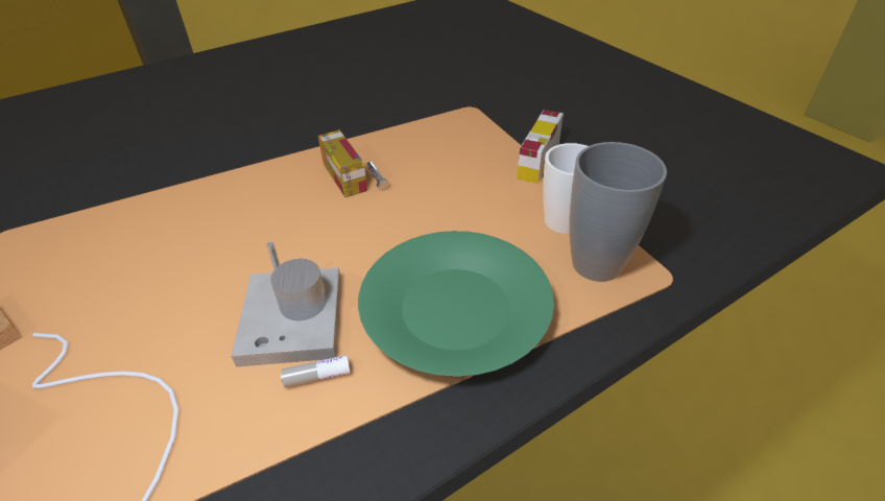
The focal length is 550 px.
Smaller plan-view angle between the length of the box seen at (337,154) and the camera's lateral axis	62°
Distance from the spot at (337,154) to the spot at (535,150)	0.21 meters
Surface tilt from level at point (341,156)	0°
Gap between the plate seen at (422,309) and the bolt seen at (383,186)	0.11 meters
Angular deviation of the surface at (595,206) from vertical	2°
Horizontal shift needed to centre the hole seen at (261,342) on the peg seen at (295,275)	0.05 meters
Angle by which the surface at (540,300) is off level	26°
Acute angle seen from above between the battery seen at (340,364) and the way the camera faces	76°
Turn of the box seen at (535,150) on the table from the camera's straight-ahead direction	25°
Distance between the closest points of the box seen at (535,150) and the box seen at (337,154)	0.17 meters
